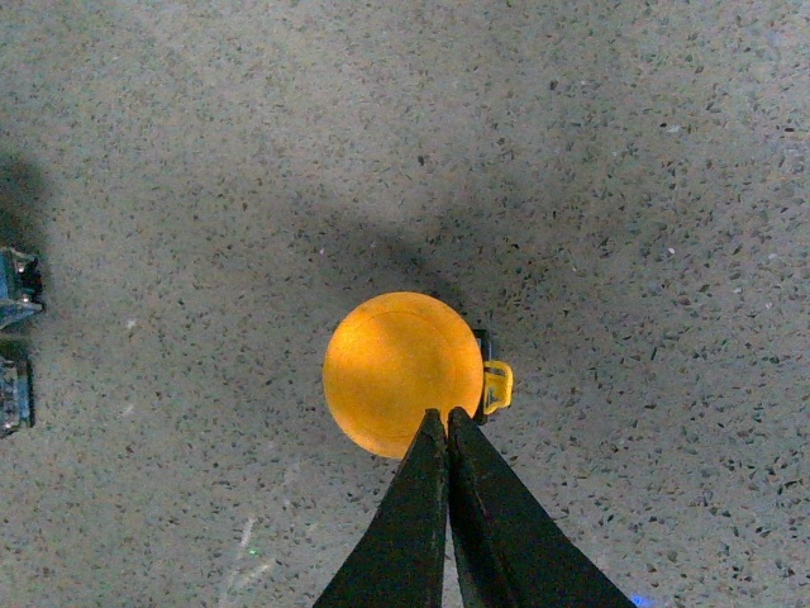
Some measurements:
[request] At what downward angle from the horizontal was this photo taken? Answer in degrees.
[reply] Roughly 73 deg
